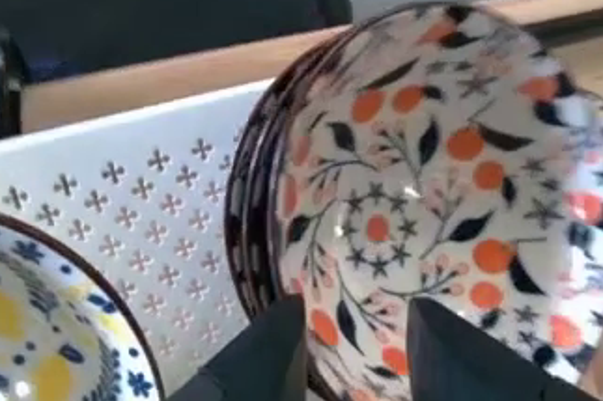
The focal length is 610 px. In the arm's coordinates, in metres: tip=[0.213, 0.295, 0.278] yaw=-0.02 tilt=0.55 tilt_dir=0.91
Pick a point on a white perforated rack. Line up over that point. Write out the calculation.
White perforated rack: at (111, 179)
Going straight down, the gripper lands at: (228, 301)
Gap right in the image ≈ -0.042 m
Gap up in the image ≈ 0.043 m
Image right, in the arm's axes = (cos(yaw), sin(yaw)) = (cos(-0.02), sin(-0.02)) = (1.000, -0.020)
Image up, in the arm's axes = (-sin(yaw), cos(yaw)) = (0.020, 1.000)
Move = gap right × image right + gap up × image up = -0.042 × (1.000, -0.020) + 0.043 × (0.020, 1.000) = (-0.041, 0.044) m
Target = tip + move = (0.213, 0.295) + (-0.041, 0.044) = (0.172, 0.339) m
Length of the move = √((-0.041)² + 0.044²) = 0.060 m
Lined up already (within 0.02 m)? 0.060 ≥ 0.02, so no
